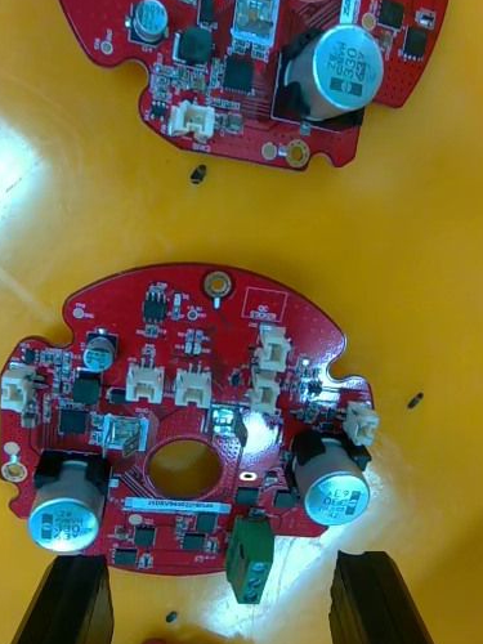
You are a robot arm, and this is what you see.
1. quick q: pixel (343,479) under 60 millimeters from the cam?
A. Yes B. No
B. No
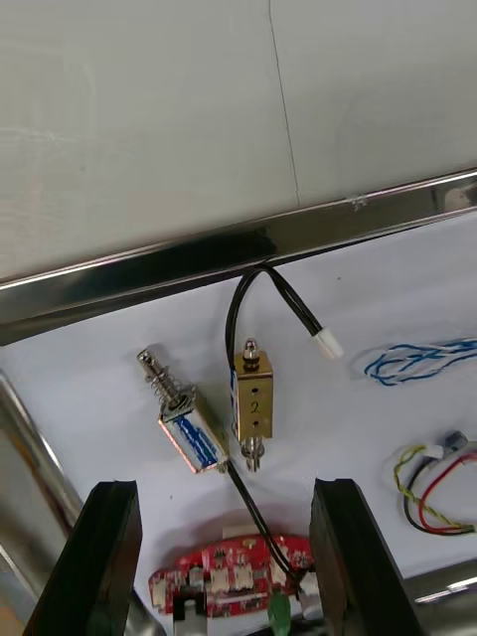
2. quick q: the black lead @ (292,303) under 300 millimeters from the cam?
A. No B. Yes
B. Yes
